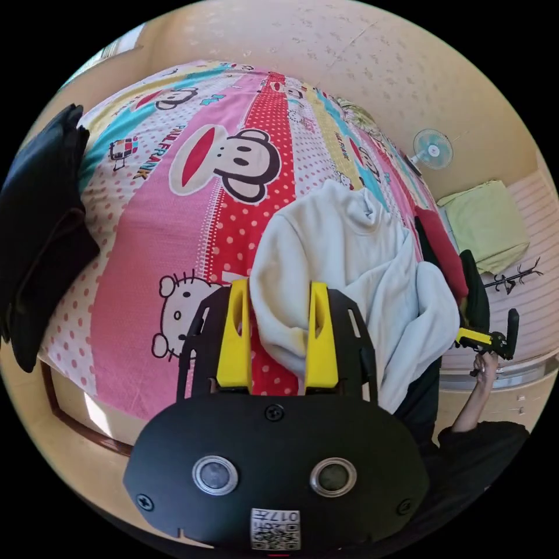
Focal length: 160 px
1. Depth reading at the point at <271, 403>? Roughly is fine.
about 5 centimetres
2. Give an estimate of the distance between the point at <135, 265> and the point at <286, 381>. Roughly is fine.
about 27 centimetres
3. Along the viewing direction, how far away is the point at <135, 265>? Roughly is fine.
about 17 centimetres
4. How long would a straight line from the point at <141, 336> to the point at <410, 209> be? Roughly is fine.
about 113 centimetres
